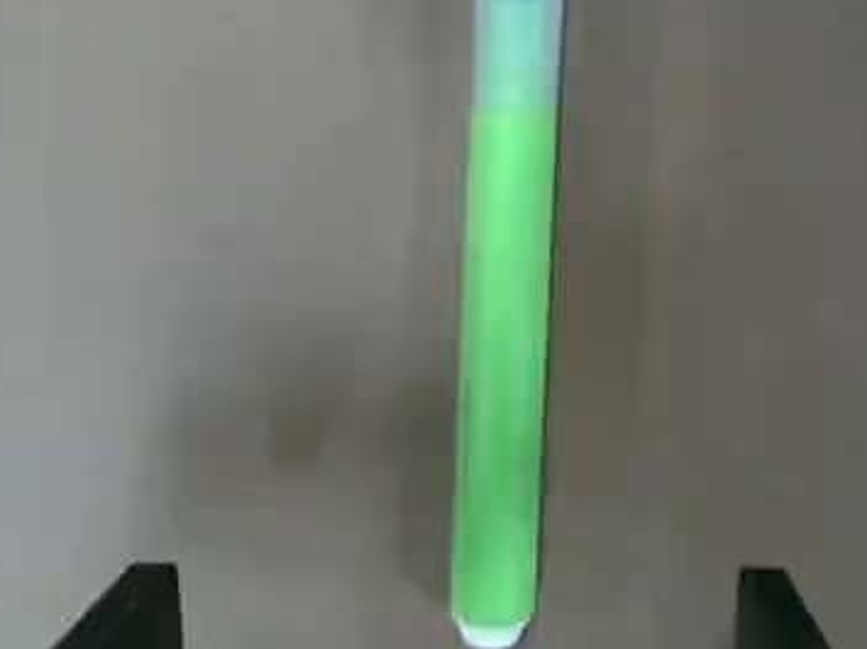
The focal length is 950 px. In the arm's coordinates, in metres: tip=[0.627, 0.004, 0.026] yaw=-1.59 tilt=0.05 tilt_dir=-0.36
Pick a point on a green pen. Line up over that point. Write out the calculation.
Green pen: at (511, 286)
Going straight down, the gripper lands at: (469, 544)
Offset right in the image ≈ 0.008 m
Offset up in the image ≈ 0.047 m
Image right, in the arm's axes = (cos(yaw), sin(yaw)) = (cos(-1.59), sin(-1.59)) = (-0.019, -1.000)
Image up, in the arm's axes = (-sin(yaw), cos(yaw)) = (1.000, -0.019)
Move = offset right × image right + offset up × image up = 0.008 × (-0.019, -1.000) + 0.047 × (1.000, -0.019) = (0.047, -0.009) m
Target = tip + move = (0.627, 0.004) + (0.047, -0.009) = (0.674, -0.005) m
Distance to move = √(0.047² + (-0.009)²) = 0.048 m
Already lined up (within 0.02 m)? 0.048 ≥ 0.02, so no
